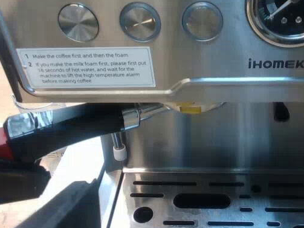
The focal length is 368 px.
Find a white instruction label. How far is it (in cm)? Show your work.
Pixel: (89, 68)
Endpoints: (23, 68), (152, 67)
Size in pixels = √((152 - 23)² + (68 - 67)²) = 129 px
True size ≈ 7.0 cm
Depth = focal length × true size / size in pixels = 368 × 7.0 / 129 = 20.0 cm
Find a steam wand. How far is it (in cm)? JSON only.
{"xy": [119, 145], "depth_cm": 37.6}
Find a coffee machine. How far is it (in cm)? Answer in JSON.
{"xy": [198, 87], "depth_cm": 20.4}
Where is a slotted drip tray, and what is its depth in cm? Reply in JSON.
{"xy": [198, 182], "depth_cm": 38.6}
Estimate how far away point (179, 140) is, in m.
0.377
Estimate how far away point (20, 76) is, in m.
0.205
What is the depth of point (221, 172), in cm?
39.5
